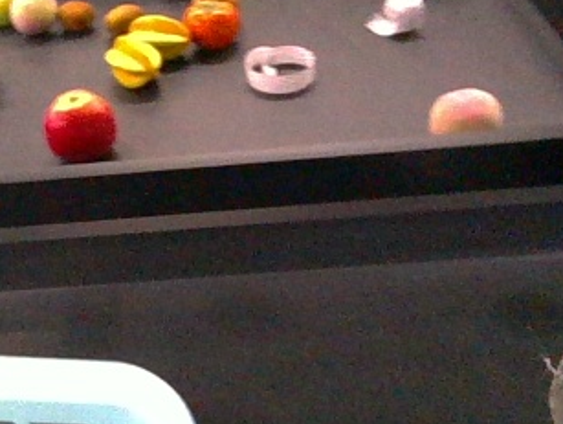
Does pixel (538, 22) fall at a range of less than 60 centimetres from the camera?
nope

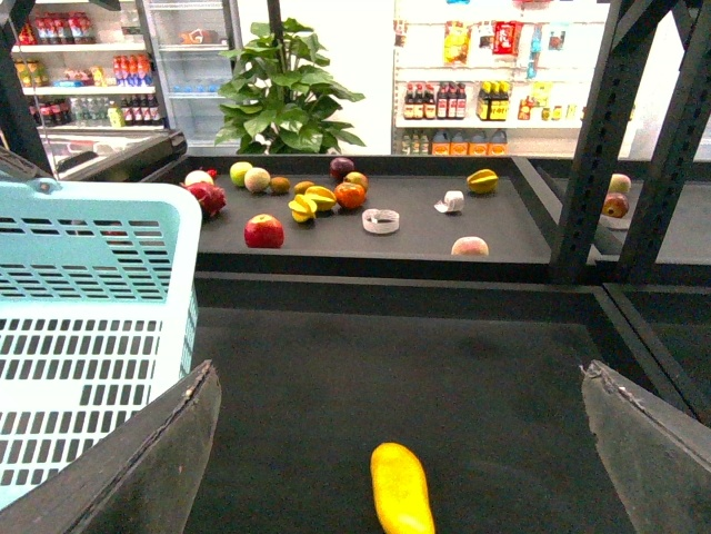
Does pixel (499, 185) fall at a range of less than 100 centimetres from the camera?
nope

